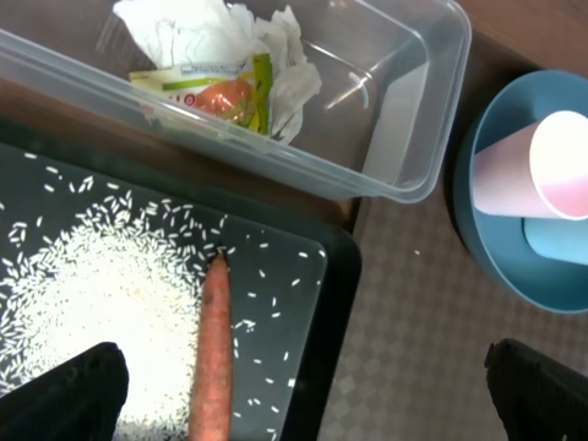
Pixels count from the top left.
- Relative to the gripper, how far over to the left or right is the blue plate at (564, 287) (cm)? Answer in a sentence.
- I need to move sideways to line up with the blue plate at (564, 287), and the move is 22.7cm to the right.
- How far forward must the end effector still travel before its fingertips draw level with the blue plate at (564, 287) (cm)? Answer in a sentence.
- The fingertips would draw level with the blue plate at (564, 287) after a forward move of 21.4cm.
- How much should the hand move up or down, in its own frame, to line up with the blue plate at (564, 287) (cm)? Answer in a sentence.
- The TCP, moving up or down in the tool frame to center on the blue plate at (564, 287), needs to go 13.1cm down.
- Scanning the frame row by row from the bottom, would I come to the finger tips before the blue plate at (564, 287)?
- Yes.
